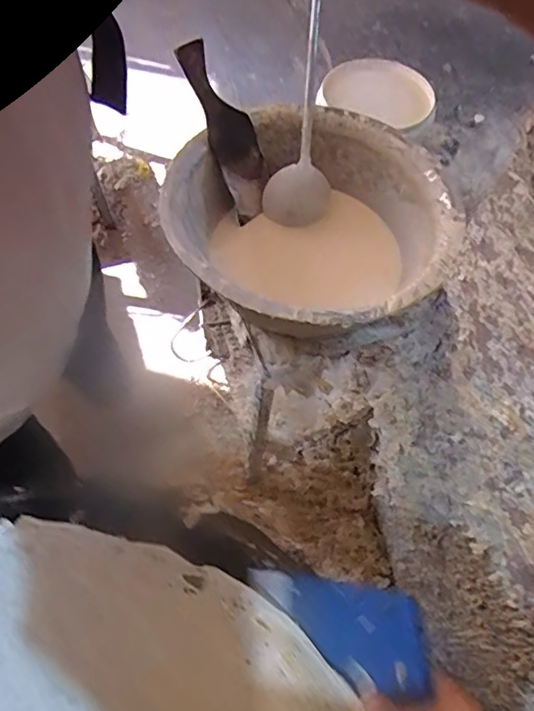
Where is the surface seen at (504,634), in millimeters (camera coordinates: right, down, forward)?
(295, 347, 676)

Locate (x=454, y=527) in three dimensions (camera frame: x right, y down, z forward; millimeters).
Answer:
(266, 244, 771)

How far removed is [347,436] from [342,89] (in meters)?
0.904

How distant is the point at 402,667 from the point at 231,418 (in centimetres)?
95.8

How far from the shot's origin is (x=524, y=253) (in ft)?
1.730

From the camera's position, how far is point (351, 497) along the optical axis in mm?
1142

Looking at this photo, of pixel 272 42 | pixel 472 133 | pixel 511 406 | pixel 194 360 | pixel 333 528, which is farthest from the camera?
pixel 272 42

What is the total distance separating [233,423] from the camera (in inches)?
51.67

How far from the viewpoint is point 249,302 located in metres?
0.674

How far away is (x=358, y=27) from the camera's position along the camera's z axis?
2074 millimetres

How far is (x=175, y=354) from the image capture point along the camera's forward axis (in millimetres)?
1392

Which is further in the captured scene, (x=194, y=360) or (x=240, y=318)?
(x=194, y=360)

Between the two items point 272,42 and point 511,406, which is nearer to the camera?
point 511,406

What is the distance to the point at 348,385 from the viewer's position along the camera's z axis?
1110mm

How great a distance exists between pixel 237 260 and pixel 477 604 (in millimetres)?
618

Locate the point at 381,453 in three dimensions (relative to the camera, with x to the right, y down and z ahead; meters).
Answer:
(0.220, 0.188, 1.040)

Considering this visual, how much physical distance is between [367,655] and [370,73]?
1.373m

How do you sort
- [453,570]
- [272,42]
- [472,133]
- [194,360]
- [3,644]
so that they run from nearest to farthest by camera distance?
[3,644] → [453,570] → [194,360] → [472,133] → [272,42]

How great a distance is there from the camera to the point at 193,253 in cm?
70.3

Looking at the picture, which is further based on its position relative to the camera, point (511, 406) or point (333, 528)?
point (333, 528)

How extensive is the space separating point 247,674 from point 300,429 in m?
0.659

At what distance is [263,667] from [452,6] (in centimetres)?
232.4

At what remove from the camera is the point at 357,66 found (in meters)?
1.384
